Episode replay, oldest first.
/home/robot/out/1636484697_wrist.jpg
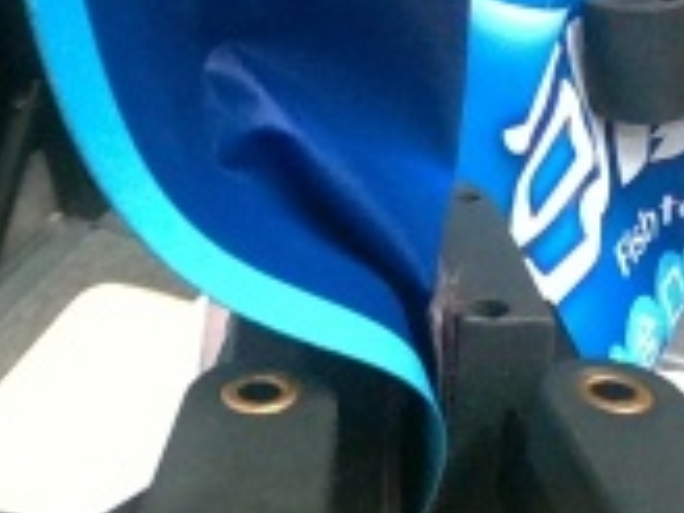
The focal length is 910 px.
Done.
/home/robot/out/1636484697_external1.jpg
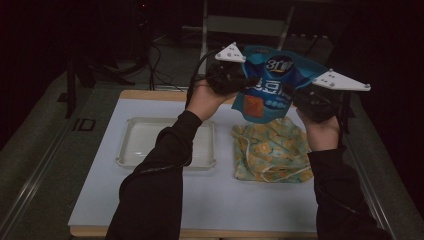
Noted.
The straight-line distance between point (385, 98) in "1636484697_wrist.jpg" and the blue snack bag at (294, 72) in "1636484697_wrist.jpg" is 0.8 cm.
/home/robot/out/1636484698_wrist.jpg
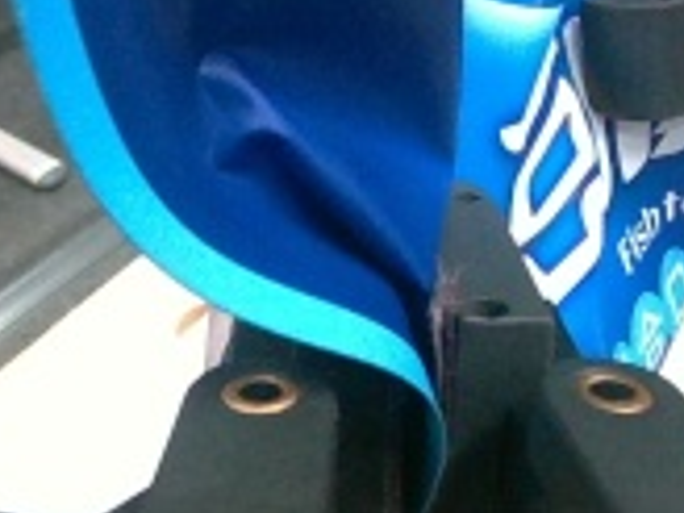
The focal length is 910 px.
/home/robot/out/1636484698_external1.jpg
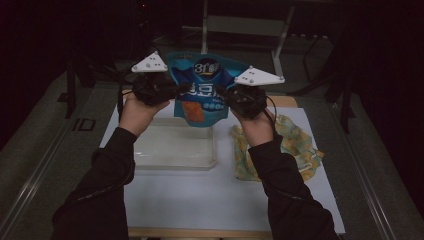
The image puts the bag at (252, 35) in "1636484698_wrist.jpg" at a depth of 6.9 cm.
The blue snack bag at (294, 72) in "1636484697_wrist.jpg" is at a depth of 7.3 cm.
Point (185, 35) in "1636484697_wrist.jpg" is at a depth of 6.6 cm.
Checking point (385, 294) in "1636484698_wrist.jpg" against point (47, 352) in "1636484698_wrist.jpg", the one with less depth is point (385, 294) in "1636484698_wrist.jpg".
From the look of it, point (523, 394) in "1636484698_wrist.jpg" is 8.1 cm from the camera.
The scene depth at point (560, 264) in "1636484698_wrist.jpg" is 14.5 cm.
